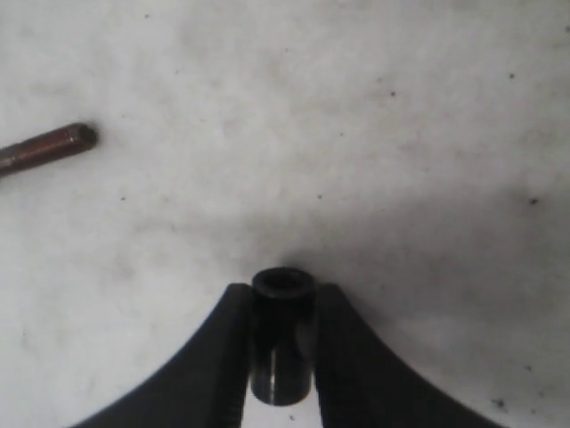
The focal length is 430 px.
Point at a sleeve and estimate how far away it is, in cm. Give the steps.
Location: (281, 339)
Edges: (281, 406), (285, 268)
Size in the image = sqrt((285 - 281)^2 + (406 - 268)^2) = 138 px
True size ≈ 3.4 cm
Distance = focal length * true size / size in the image = 430 * 3.4 / 138 = 10.6 cm
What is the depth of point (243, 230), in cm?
12.6
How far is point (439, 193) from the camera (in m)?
0.10
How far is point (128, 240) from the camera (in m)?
0.14
